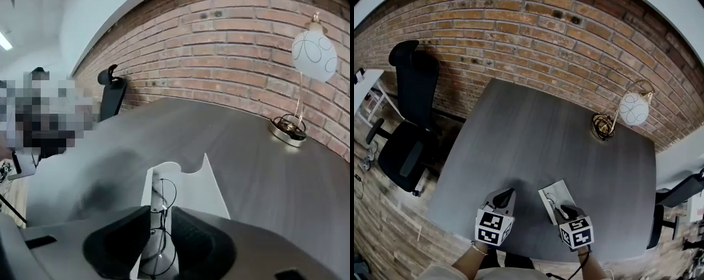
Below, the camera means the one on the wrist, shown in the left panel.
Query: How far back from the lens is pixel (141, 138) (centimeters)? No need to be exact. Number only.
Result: 30
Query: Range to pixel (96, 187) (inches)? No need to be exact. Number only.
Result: 6
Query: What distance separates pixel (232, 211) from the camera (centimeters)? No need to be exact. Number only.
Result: 13
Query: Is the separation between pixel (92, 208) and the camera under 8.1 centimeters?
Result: No
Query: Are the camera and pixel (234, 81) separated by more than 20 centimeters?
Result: Yes
